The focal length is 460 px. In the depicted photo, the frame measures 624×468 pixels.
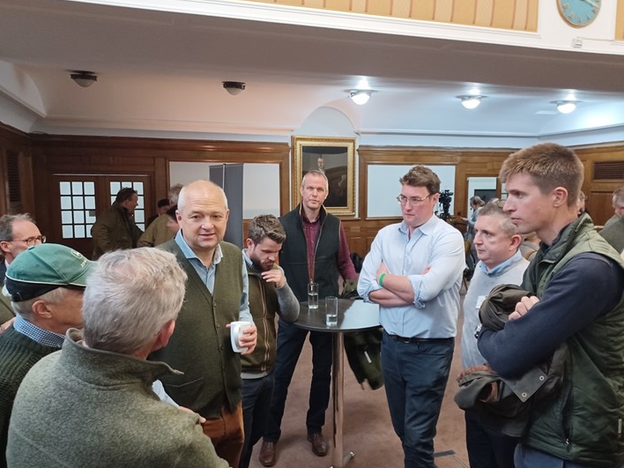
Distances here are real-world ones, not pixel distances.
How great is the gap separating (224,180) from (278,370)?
3036 mm

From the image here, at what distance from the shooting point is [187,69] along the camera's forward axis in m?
4.02

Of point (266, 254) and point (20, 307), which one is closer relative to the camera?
point (20, 307)

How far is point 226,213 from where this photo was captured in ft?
6.55

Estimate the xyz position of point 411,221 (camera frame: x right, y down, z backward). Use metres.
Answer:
(0.49, -0.06, -2.27)

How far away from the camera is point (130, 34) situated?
2909mm

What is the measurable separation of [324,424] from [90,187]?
523cm

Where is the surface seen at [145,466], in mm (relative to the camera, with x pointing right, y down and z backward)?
(-322, 451, -883)

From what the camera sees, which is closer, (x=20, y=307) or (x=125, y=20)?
(x=20, y=307)

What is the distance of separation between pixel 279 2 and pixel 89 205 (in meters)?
5.26

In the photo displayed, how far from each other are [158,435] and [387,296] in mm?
1481

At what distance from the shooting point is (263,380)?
2.23m

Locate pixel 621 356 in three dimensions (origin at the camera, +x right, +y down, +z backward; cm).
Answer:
(90, 36, -132)

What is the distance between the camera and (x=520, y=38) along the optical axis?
3088 millimetres

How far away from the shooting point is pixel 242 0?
8.43ft

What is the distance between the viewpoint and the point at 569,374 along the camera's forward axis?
1315 mm

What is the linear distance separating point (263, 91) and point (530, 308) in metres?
5.66

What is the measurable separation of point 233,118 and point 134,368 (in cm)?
635

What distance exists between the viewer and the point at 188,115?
22.0 ft

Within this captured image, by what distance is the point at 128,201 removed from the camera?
5599 millimetres

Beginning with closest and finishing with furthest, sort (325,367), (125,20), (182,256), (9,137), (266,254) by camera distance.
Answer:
(182,256), (266,254), (125,20), (325,367), (9,137)

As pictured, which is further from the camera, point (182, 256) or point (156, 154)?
point (156, 154)

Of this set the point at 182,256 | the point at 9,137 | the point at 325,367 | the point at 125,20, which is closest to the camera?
the point at 182,256
